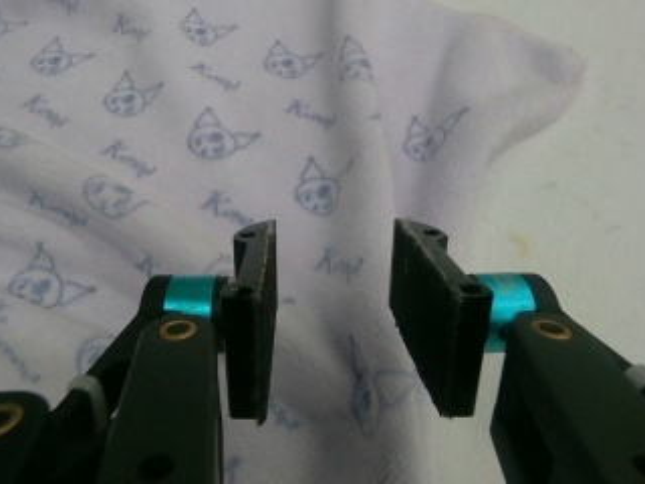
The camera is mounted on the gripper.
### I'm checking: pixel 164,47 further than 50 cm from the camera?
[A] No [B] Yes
A

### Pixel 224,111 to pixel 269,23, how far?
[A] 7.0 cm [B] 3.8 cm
A

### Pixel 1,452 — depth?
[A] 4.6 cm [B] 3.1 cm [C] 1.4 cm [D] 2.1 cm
A

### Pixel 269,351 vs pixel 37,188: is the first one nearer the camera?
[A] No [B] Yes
B

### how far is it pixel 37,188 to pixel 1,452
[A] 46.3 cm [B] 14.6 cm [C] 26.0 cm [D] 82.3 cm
B

